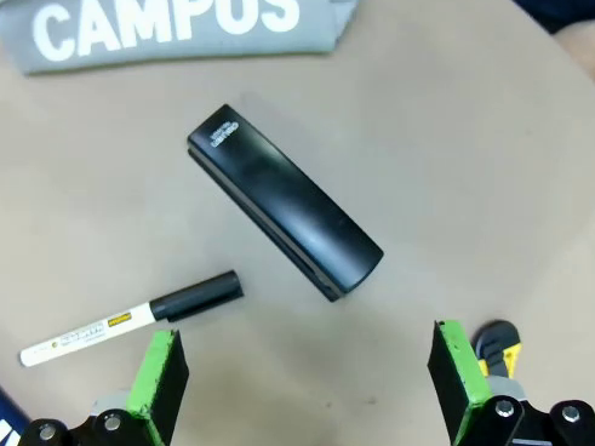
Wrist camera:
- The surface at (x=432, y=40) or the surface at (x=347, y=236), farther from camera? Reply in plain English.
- The surface at (x=432, y=40) sits farther back.
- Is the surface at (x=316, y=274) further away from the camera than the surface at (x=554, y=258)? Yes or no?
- no
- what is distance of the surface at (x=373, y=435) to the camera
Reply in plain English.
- It's about 24.4 cm away.
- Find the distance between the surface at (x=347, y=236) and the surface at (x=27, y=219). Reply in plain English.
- Straight line: 18.3 cm.
